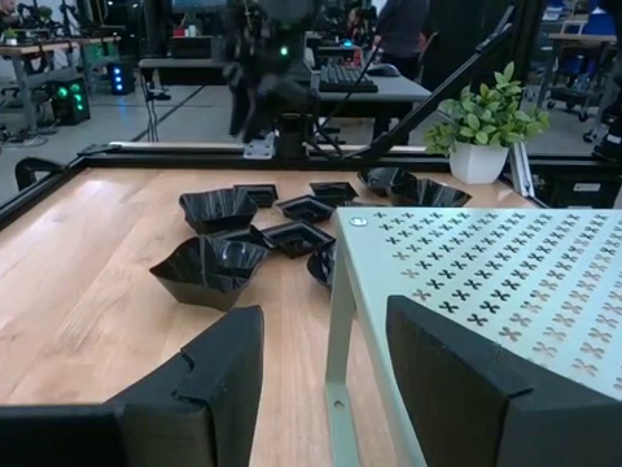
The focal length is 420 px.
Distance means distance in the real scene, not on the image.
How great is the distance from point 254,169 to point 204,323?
432 mm

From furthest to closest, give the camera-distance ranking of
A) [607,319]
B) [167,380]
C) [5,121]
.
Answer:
[5,121]
[607,319]
[167,380]

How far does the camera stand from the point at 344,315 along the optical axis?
269 millimetres

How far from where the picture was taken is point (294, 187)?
0.67 metres

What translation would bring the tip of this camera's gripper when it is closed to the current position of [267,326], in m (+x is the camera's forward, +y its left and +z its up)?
(0.251, 0.041, -0.060)

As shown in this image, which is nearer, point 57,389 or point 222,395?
point 222,395

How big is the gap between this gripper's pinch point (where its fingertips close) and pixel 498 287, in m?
0.10

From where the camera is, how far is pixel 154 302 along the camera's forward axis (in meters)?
0.38

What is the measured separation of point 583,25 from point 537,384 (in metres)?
6.76

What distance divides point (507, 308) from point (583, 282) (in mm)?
48

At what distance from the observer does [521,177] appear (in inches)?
27.63

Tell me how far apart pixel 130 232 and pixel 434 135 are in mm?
515

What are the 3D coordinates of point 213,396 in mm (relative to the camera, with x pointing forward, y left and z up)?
(60, 14, -24)

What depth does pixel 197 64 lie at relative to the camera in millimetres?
1107

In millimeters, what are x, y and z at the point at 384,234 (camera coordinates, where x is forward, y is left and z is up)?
(221, -37, 0)

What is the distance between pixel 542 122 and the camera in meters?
0.65

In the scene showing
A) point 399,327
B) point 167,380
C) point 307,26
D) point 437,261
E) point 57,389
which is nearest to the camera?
point 167,380

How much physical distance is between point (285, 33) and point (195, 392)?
0.53 meters

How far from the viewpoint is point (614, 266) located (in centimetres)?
20.2

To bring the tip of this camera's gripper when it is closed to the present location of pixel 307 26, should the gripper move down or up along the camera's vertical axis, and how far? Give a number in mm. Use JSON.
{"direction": "up", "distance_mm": 276}

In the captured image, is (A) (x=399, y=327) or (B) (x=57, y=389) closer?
(A) (x=399, y=327)

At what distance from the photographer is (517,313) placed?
6.46 inches

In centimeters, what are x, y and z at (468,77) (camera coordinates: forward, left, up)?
(71.2, -25.8, 25.8)

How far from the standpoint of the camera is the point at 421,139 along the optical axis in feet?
2.56

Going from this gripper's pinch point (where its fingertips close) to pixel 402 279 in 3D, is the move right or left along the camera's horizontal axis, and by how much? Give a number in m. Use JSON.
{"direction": "right", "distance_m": 0.036}

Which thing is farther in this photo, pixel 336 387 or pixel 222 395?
pixel 336 387

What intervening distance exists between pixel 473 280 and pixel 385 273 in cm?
3.7
